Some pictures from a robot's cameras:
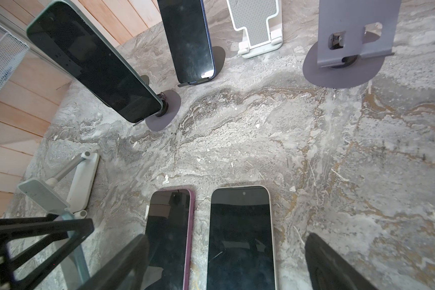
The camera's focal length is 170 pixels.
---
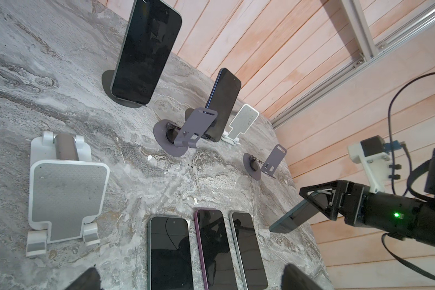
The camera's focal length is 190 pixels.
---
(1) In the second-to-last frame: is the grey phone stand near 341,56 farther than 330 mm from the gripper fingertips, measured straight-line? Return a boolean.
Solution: False
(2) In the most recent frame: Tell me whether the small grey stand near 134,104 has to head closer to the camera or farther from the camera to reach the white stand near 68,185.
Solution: closer
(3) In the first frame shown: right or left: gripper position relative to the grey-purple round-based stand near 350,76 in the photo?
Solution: left
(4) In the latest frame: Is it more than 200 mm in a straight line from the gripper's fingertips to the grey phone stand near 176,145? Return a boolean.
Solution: True
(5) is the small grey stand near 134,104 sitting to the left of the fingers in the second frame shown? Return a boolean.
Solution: True
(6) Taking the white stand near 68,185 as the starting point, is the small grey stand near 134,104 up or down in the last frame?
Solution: up
